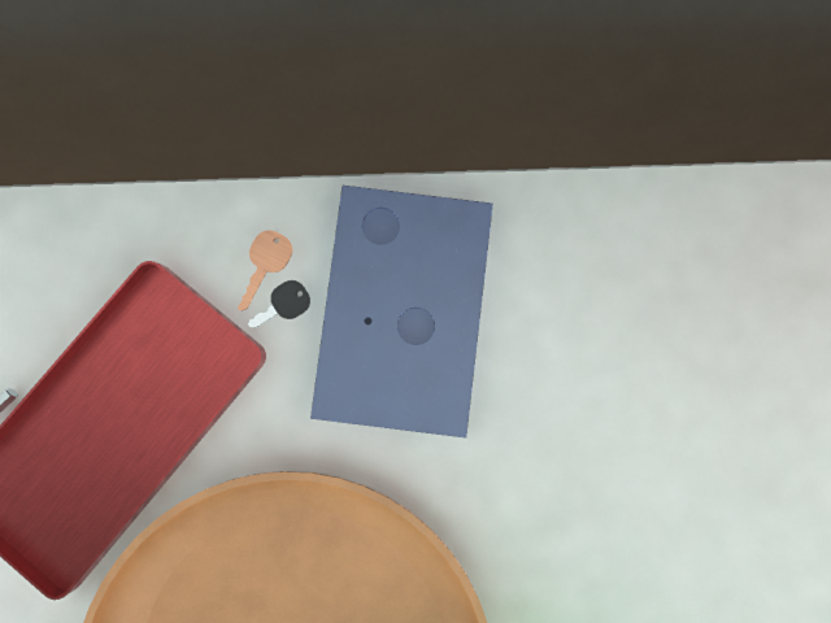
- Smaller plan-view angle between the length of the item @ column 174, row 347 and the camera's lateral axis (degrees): 51°
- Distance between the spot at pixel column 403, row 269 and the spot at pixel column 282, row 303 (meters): 0.08 m
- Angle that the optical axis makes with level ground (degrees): 85°
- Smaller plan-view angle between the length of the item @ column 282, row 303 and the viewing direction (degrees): 56°
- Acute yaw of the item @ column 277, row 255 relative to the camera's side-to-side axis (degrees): 63°
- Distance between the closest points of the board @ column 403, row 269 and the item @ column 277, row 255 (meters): 0.03 m
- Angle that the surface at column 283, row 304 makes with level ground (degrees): 0°
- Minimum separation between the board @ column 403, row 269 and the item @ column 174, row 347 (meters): 0.04 m
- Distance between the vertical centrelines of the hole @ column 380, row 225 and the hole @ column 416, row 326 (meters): 0.07 m
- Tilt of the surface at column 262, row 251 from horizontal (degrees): 0°
